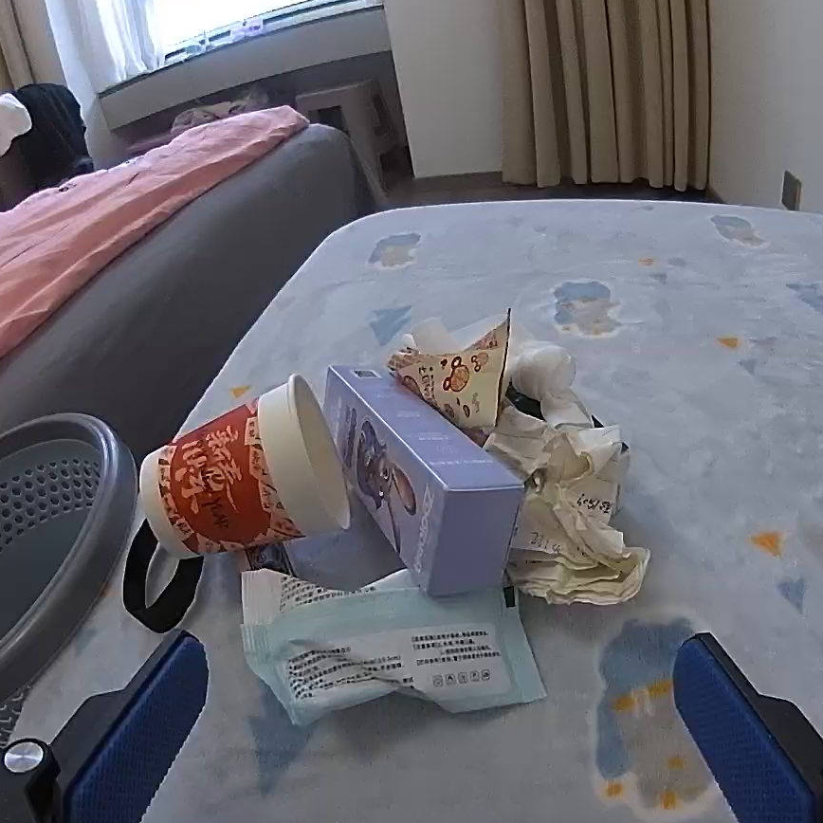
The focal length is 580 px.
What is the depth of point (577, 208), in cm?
56.2
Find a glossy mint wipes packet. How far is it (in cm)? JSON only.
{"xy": [327, 649], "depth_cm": 19.6}
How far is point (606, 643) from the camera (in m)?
0.222
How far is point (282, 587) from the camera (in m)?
0.219
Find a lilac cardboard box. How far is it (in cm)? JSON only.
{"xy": [438, 495], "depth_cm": 19.3}
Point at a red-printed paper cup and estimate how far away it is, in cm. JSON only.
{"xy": [248, 478], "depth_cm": 22.2}
